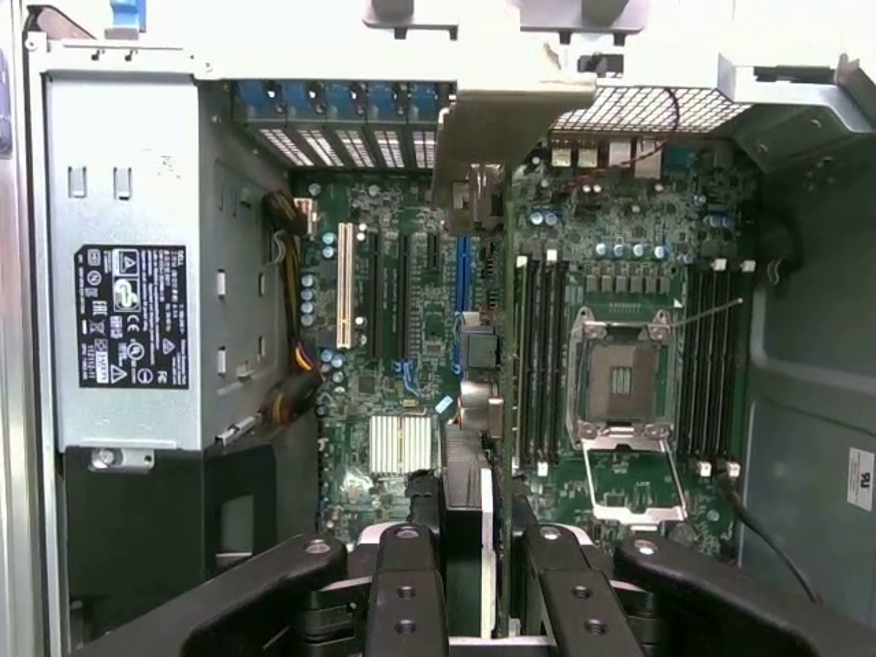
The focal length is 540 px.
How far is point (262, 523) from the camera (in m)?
0.274
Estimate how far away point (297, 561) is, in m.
0.096
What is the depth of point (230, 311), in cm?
27.5
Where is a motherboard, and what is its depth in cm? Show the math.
Location: (627, 252)
Endpoints: (306, 342), (745, 348)
Size in the image = √((745 - 306)² + (348 - 342)²) = 439 px
Real size ≈ 31.1 cm
Distance from the camera = focal length × real size / size in the image = 540 × 31.1 / 439 = 38.3 cm
